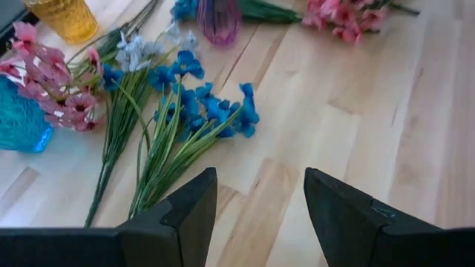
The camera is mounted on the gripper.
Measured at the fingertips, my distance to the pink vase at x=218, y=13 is 26.2 cm.
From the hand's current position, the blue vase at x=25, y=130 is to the left.
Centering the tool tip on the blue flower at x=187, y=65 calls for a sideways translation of 6.2 cm to the left.
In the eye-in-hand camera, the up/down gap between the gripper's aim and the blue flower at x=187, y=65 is 4.0 cm up.
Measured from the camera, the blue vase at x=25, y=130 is 26.9 cm away.
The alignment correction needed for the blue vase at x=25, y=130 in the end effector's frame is 25.3 cm to the left and 3.1 cm down.
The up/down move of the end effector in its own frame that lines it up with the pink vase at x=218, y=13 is 9.7 cm up.
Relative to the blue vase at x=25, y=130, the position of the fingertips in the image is lower.
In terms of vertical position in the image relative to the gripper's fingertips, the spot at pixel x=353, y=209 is further down.
